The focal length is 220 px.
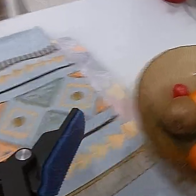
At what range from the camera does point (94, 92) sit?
344 mm

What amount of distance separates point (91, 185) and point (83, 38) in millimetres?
318

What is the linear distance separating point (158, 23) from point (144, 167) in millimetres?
394

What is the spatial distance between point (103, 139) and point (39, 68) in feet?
0.554

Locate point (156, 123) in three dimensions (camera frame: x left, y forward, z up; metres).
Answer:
(-0.084, 0.313, -0.038)

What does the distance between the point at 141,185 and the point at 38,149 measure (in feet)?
0.635

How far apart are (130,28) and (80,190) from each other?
38.7 cm

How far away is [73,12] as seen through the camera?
54.4 centimetres

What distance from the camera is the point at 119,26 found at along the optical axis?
0.508 m

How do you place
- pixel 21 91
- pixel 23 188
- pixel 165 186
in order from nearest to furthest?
pixel 23 188, pixel 165 186, pixel 21 91

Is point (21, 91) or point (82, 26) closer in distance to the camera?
point (21, 91)

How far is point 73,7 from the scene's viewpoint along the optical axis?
22.40 inches

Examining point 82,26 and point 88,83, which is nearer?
point 88,83

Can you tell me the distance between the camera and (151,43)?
1.528 ft

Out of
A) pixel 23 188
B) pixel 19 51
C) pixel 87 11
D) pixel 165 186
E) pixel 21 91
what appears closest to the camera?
pixel 23 188

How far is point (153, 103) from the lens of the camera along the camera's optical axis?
0.325 meters

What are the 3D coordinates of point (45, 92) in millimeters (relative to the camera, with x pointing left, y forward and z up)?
(83, 339, 6)

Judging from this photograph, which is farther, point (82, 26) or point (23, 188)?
point (82, 26)

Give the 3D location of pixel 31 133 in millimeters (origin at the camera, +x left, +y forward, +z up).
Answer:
(93, 294, -50)

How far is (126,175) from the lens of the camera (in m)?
0.258

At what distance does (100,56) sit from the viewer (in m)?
0.424

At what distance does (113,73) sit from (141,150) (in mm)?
160

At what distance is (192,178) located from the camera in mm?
248
